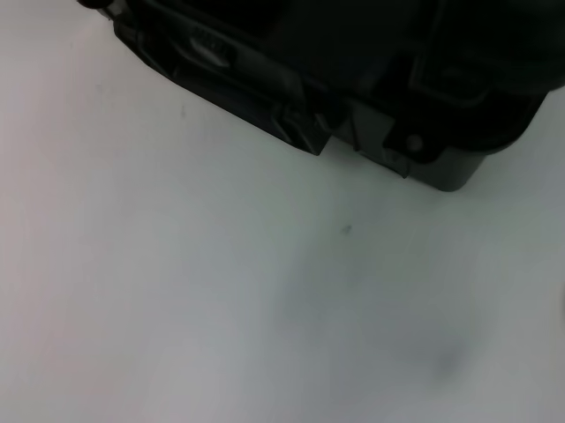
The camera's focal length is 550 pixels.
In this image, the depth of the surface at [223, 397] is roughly 28.2 cm.
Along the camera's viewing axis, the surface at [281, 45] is 20.3 cm out.
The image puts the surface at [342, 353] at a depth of 27.7 cm.
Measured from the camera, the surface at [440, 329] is 27.4 cm away.
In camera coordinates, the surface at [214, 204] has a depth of 29.3 cm.
